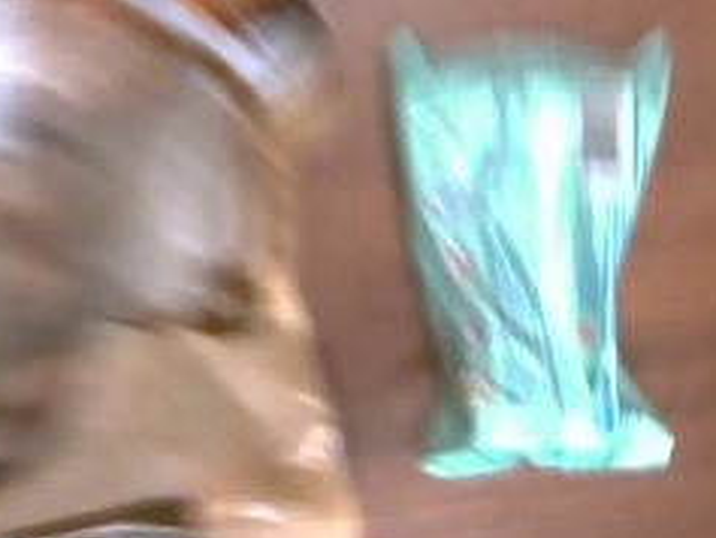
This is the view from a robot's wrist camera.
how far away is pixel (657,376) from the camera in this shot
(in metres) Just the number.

0.312

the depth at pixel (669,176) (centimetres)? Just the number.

29.8

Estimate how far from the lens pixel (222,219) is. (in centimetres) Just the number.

28.7

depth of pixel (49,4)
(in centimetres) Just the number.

23.8

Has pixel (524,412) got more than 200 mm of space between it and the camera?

yes

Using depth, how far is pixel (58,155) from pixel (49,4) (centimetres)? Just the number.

4.8

